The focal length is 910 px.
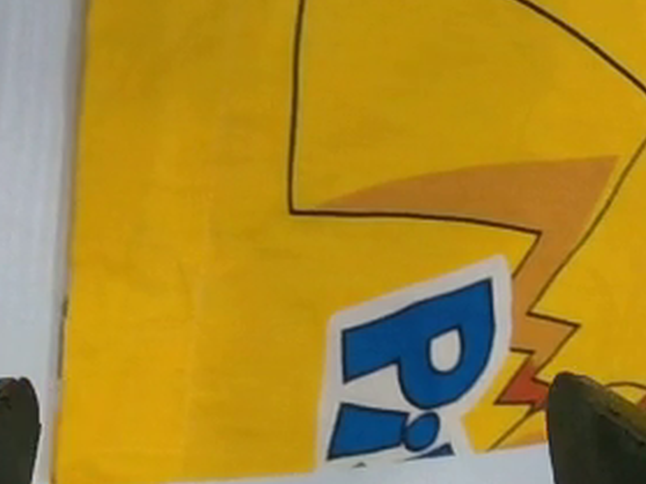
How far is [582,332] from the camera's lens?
0.374 metres

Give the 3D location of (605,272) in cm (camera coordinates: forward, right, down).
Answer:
(36.7, 11.3, 1.2)

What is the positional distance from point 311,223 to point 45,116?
0.303ft

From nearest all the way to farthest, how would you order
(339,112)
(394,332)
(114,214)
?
(114,214)
(339,112)
(394,332)

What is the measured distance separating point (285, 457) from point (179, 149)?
0.416 ft

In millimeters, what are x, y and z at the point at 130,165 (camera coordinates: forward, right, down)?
(263, -56, -22)

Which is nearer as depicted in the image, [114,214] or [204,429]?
[114,214]

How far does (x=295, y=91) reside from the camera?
0.278m

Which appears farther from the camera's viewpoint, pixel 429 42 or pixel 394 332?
pixel 394 332

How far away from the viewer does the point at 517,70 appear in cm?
31.2

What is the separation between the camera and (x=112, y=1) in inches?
9.61

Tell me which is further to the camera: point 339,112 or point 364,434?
point 364,434

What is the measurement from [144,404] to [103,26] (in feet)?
0.402

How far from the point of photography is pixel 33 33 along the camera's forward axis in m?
0.239

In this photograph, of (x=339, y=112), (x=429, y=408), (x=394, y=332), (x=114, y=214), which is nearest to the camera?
(x=114, y=214)

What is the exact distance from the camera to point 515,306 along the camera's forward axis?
0.352 metres

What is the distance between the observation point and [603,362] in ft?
1.270

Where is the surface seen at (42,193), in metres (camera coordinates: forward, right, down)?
(0.255, -0.080, -0.014)

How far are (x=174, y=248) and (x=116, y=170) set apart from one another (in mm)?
32

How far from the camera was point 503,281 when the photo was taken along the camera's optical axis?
0.345 metres

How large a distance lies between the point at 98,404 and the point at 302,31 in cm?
13.3

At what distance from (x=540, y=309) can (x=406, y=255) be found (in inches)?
2.82

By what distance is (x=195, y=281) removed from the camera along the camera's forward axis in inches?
11.26
